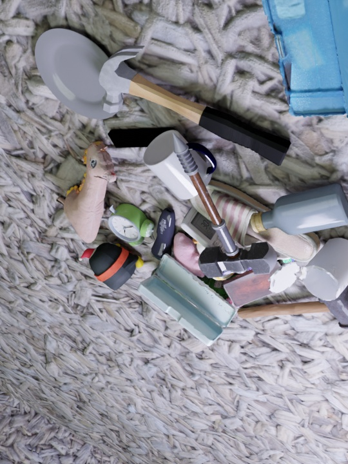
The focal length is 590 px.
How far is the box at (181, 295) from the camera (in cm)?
123.5
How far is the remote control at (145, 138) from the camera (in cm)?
108.3
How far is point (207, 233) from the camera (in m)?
1.15
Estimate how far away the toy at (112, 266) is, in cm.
137.1
